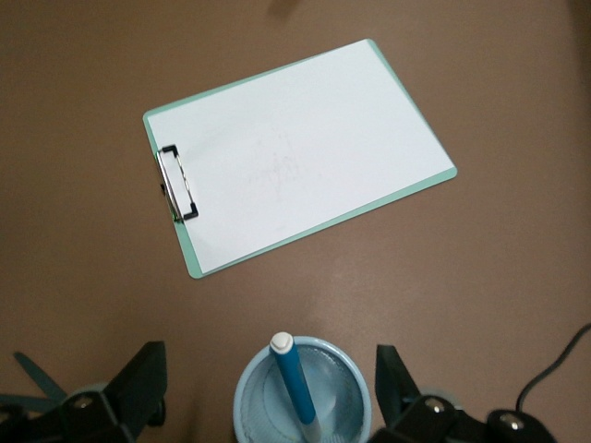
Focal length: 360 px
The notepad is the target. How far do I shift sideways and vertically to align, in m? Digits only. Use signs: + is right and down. (+0.007, -0.114)
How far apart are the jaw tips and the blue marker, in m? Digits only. 0.062
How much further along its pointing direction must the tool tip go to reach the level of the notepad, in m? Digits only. 0.261
